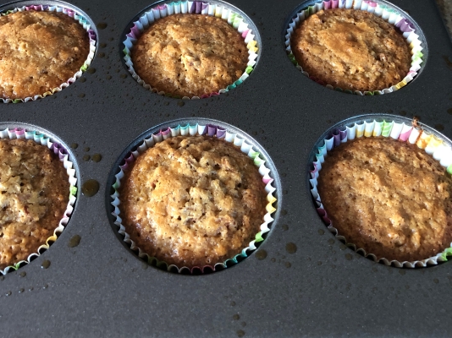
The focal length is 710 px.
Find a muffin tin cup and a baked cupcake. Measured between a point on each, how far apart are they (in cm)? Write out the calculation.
Muffin tin cup: pixel (211, 133), depth ≈ 30.9 cm
Baked cupcake: pixel (192, 200), depth ≈ 28.8 cm
Offset across the image ≈ 2.7 cm
Depth offset = 30.9 - 28.8 = 2.1 cm
Total distance = √(offset across the image² + depth offset²) = √(2.7² + 2.1²) = 3.4 cm
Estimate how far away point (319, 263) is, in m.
0.266
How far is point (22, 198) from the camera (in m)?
0.290
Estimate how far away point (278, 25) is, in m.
0.334
